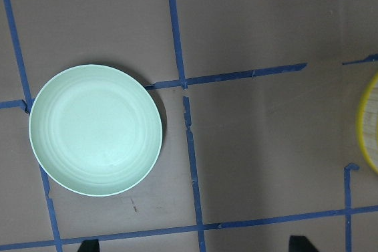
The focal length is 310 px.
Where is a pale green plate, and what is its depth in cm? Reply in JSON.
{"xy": [95, 139], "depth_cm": 48.5}
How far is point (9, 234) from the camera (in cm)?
52.4
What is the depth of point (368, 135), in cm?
46.0
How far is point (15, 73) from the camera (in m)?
0.474
